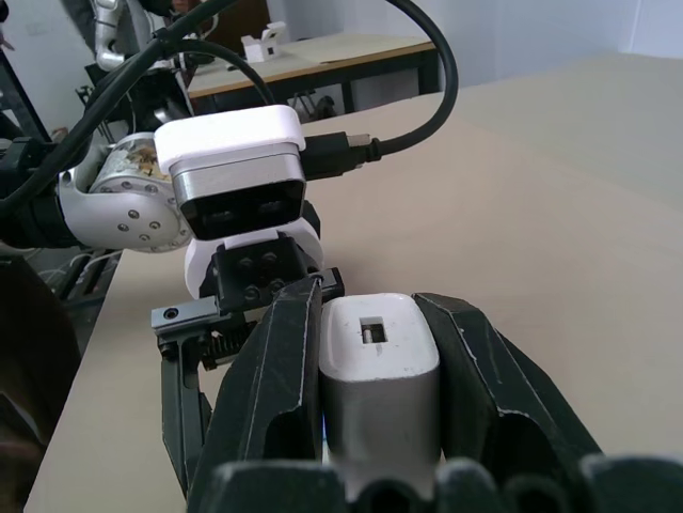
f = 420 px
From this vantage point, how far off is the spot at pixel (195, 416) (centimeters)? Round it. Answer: Close to 14 centimeters.
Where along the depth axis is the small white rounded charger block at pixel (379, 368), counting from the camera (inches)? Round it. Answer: Depth: 3 inches.
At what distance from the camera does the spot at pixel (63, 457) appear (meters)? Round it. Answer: Maybe 0.20 meters.
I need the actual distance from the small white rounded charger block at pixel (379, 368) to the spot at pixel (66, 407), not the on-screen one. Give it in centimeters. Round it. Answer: It's about 23 centimeters.
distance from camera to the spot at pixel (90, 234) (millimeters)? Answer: About 232 millimeters from the camera.
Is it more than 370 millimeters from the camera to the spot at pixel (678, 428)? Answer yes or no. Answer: no
